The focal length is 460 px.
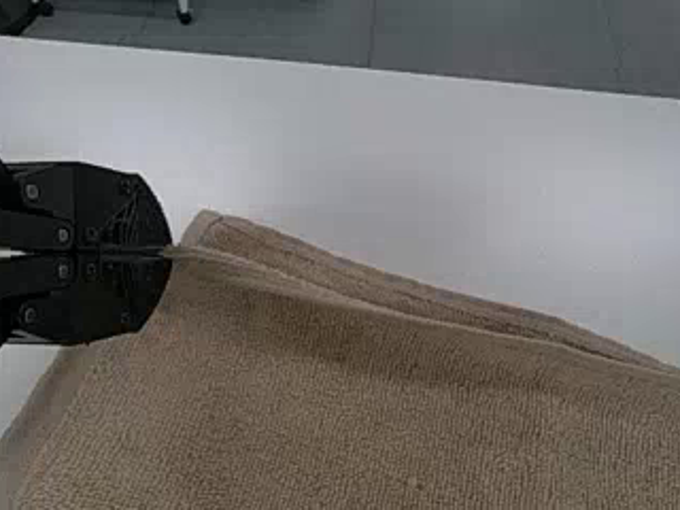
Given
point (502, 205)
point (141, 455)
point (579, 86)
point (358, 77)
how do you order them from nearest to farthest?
1. point (141, 455)
2. point (502, 205)
3. point (358, 77)
4. point (579, 86)

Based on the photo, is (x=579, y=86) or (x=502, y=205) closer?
(x=502, y=205)

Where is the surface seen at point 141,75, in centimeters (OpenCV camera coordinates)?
(-14.2, -12.8, 32.1)

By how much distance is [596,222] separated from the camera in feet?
0.892

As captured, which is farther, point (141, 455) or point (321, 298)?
point (321, 298)

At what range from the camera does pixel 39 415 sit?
207 mm

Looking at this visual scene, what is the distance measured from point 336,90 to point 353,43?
1.386 metres

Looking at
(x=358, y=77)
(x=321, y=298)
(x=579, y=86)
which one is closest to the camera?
(x=321, y=298)

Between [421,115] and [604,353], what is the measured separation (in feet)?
0.586

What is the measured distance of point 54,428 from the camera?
20.3 cm

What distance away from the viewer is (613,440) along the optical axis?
0.213 m

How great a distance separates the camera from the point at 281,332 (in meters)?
0.231

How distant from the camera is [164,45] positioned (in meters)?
1.525

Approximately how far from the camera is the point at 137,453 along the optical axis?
201 mm

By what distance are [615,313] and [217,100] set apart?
0.897 ft

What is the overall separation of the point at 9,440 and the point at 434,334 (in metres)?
0.204

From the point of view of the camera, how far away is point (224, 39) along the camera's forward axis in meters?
1.552

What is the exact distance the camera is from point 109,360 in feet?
0.718

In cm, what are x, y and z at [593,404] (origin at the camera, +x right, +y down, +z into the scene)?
(12.0, 7.1, 22.0)

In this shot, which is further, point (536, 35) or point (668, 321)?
point (536, 35)

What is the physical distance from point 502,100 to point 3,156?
1.081 feet

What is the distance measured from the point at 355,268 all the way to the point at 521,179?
0.121m

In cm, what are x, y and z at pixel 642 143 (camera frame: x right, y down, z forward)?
(19.6, -7.2, 30.1)
